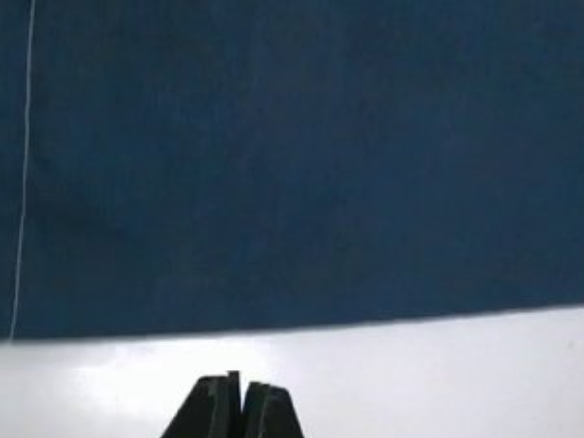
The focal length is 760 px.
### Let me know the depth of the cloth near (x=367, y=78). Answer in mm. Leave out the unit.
331

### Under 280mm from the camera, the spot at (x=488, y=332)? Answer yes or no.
No

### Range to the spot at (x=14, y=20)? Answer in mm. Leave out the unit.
252

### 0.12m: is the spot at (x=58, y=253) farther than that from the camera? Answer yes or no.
Yes

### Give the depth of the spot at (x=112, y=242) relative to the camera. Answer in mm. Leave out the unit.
288

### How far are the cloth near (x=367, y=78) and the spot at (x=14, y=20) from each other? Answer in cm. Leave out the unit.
14.5

